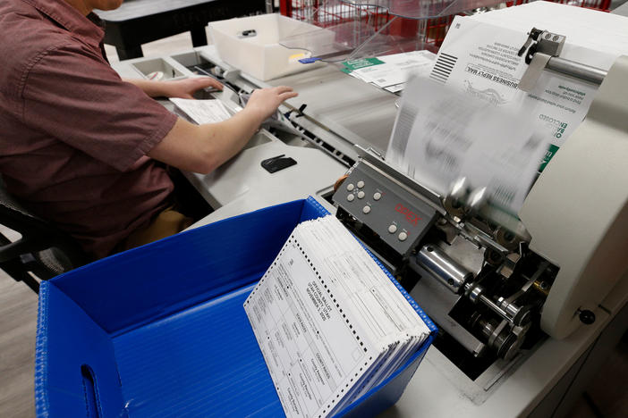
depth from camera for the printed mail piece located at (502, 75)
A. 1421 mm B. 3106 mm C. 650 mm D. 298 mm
C
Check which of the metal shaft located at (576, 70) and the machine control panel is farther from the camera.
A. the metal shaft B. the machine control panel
B
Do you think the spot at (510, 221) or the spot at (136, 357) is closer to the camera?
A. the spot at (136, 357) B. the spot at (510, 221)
B
